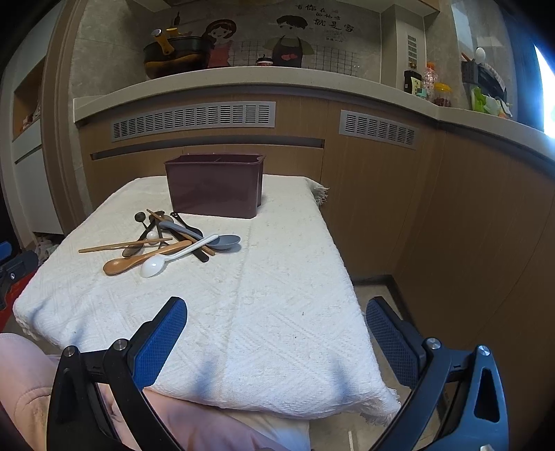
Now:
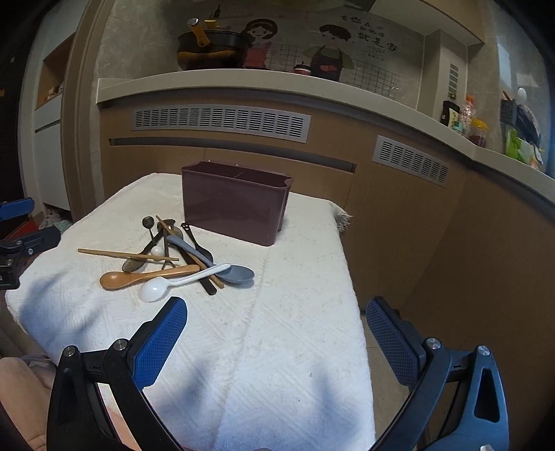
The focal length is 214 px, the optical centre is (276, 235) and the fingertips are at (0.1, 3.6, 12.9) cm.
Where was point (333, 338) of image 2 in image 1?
[320, 282]
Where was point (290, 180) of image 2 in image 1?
[262, 157]
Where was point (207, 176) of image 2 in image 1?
[188, 164]
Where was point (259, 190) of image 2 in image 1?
[236, 169]
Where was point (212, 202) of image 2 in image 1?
[196, 191]
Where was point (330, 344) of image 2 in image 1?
[317, 287]
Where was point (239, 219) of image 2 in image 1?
[222, 201]
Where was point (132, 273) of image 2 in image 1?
[132, 257]
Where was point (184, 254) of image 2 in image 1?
[176, 234]
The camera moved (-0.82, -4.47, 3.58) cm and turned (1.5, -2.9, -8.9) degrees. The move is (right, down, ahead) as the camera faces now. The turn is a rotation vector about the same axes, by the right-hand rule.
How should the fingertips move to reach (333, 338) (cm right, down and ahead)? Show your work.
In image 1: (320, 282)
Lens distortion: too large to triangulate
Depth by eye: about 22.1 cm
Right of the camera: about 6.6 cm
Down from the camera: about 11.9 cm
Offset = (right, down, depth) - fingertips = (6.6, 11.9, 22.1) - (0.1, 3.6, 12.9) = (6.5, 8.3, 9.2) cm
Is that point where the fingertips would close? no
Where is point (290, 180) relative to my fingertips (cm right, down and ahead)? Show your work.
In image 1: (262, 157)
Lens distortion: too large to triangulate
Depth by eye: about 35.0 cm
Right of the camera: about 2.4 cm
Down from the camera: about -9.3 cm
Offset = (right, down, depth) - fingertips = (2.4, -9.3, 35.0) - (0.1, 3.6, 12.9) = (2.3, -12.9, 22.1) cm
Is that point where the fingertips would close? no
